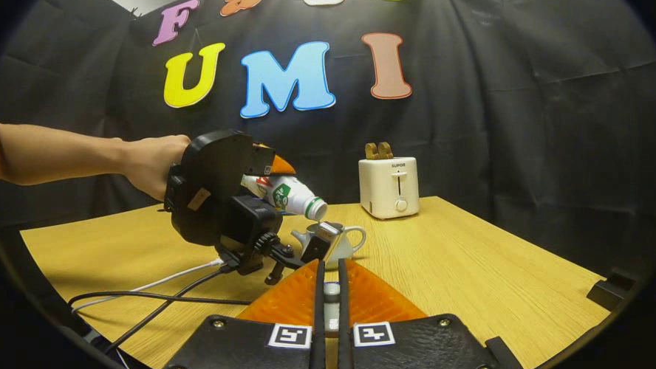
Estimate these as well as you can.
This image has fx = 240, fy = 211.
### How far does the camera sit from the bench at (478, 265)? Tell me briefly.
Around 24.8 cm.

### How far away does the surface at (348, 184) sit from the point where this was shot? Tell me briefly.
It's about 80.9 cm away.

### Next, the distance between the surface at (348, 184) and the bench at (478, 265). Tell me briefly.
58.9 cm or so.

